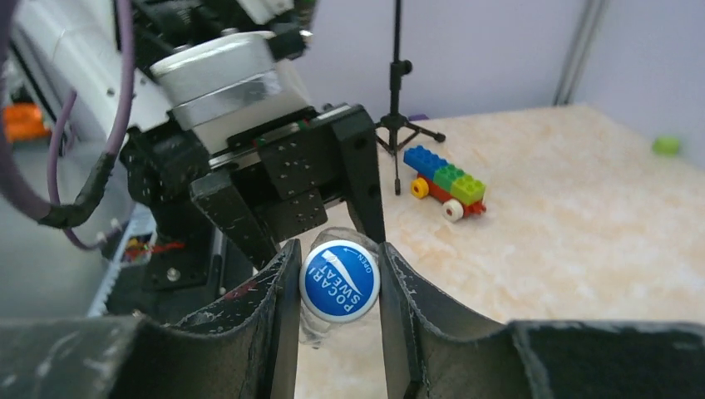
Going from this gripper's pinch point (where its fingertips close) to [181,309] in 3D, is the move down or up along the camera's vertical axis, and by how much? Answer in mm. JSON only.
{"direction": "down", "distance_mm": 93}

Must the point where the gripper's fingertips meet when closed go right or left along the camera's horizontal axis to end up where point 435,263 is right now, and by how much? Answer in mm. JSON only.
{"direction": "right", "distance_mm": 102}

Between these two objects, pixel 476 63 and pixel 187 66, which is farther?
pixel 476 63

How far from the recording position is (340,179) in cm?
21.9

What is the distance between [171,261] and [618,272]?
521 millimetres

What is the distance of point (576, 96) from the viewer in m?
0.800

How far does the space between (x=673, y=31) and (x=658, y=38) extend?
1.00 inches

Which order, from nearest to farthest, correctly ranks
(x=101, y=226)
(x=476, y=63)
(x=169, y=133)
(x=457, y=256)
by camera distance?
(x=169, y=133)
(x=457, y=256)
(x=101, y=226)
(x=476, y=63)

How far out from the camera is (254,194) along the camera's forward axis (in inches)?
8.35

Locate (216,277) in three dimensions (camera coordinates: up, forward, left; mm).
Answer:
(-86, 410, 156)

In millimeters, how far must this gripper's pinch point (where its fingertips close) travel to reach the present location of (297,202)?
86

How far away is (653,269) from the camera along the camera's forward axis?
412 mm

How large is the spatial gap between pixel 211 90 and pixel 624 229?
53.4cm

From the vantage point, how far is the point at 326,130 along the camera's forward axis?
188 mm

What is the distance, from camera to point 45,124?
0.634 meters

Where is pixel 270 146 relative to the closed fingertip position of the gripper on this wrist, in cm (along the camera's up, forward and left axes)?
(4.8, 3.3, 3.8)

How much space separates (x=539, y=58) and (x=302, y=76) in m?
0.505

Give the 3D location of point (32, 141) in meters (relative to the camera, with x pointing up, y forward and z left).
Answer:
(0.114, 0.672, 0.607)

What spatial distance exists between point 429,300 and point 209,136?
140 mm

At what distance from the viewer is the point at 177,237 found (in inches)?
17.39

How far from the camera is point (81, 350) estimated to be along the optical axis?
3.2 centimetres

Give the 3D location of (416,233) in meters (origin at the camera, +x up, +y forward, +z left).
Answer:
(-0.042, 0.467, -0.082)

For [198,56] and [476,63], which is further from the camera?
[476,63]

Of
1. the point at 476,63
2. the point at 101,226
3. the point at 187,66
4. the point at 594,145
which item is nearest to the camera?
the point at 187,66

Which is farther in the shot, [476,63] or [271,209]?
[476,63]

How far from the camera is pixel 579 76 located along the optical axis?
0.779 metres

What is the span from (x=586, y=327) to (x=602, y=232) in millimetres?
523
